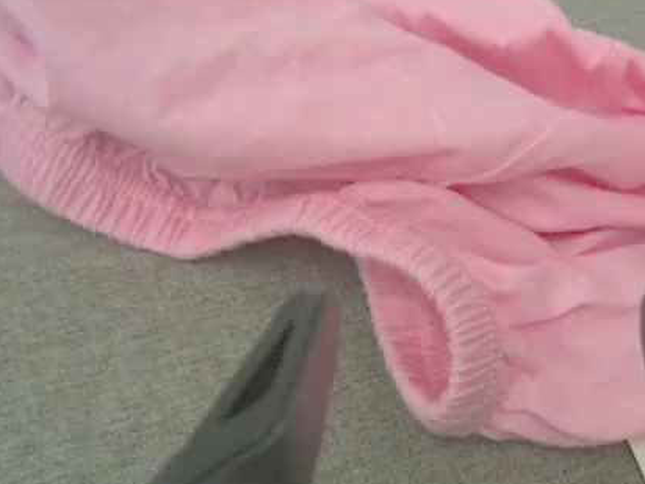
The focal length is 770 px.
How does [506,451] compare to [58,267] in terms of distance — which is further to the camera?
[58,267]

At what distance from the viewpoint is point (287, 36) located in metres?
0.203

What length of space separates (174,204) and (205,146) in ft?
0.103

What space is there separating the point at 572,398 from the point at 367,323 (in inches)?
2.26

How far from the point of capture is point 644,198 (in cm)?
20.7

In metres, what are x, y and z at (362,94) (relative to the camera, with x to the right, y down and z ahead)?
(0.010, -0.037, 0.195)

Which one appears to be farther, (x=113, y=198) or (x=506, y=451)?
(x=113, y=198)

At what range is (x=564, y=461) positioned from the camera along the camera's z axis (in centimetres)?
17.9

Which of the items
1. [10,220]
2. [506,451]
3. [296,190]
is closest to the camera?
[506,451]

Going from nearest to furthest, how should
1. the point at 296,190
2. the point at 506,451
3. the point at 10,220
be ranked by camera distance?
the point at 506,451
the point at 296,190
the point at 10,220

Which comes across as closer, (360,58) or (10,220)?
(360,58)

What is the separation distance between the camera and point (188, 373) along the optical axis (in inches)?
7.57

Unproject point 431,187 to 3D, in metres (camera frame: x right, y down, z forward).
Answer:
(0.028, -0.014, 0.198)

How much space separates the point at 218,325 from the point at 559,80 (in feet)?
0.403

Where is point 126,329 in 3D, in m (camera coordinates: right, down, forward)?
(-0.046, 0.021, 0.201)

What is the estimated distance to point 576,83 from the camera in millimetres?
226

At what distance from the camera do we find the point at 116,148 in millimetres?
219

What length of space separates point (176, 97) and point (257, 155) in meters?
0.023

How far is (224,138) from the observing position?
191 mm

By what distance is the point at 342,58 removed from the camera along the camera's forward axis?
202 mm

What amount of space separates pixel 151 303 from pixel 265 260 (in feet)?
0.100

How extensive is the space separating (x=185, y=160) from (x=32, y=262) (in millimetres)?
51

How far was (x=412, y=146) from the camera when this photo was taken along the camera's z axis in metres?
0.190
